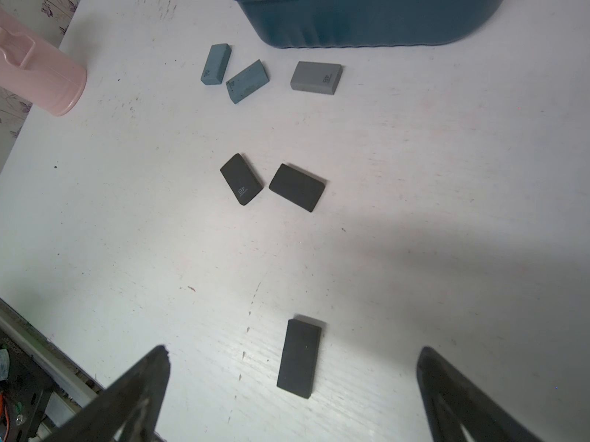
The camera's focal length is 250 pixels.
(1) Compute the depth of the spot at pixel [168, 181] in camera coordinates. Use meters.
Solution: 0.280 m
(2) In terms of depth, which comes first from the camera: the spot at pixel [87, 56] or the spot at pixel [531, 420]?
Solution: the spot at pixel [531, 420]
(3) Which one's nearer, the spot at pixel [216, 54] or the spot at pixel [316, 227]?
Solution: the spot at pixel [316, 227]
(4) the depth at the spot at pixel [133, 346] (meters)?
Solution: 0.244 m
